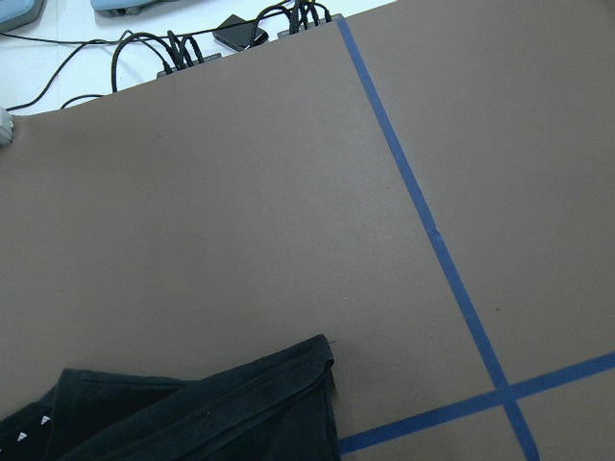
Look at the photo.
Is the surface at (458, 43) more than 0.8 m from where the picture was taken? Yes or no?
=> No.
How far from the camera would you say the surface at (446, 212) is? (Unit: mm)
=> 374 mm.
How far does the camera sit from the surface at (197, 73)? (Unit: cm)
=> 48.3 cm.
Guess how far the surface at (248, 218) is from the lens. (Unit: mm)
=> 399 mm.
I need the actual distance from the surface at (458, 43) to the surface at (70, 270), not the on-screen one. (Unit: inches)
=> 17.1 in.
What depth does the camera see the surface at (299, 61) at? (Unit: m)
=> 0.469 m.
